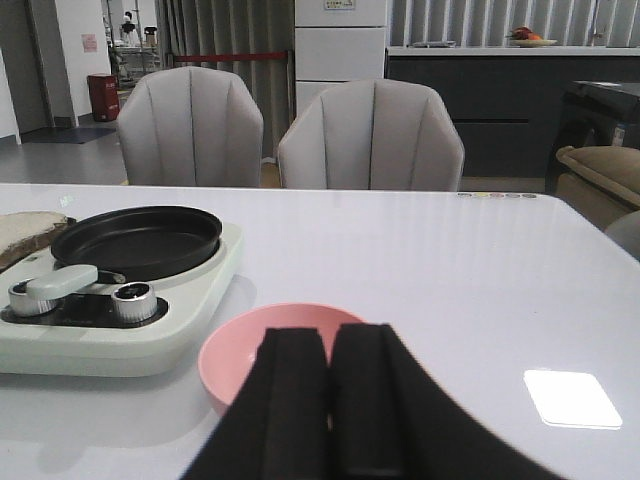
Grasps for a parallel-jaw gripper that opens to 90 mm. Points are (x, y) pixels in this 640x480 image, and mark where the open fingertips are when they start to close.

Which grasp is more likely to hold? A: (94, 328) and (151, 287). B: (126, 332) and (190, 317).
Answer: A

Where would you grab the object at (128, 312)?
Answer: [[99, 314], [170, 301]]

